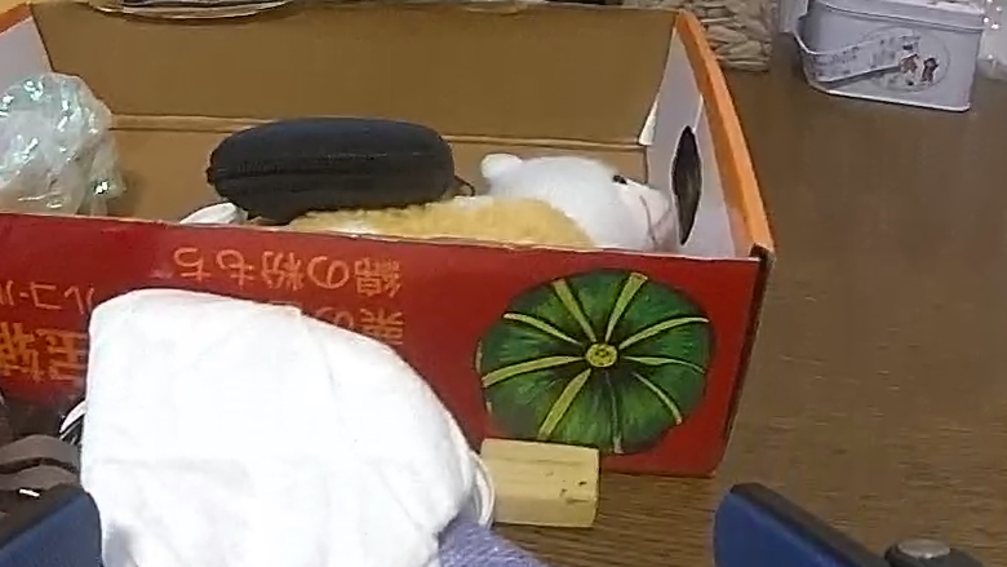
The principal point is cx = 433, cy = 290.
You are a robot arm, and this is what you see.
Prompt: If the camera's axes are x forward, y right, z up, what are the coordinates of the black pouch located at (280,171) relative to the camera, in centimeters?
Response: [27.8, -3.8, 2.5]

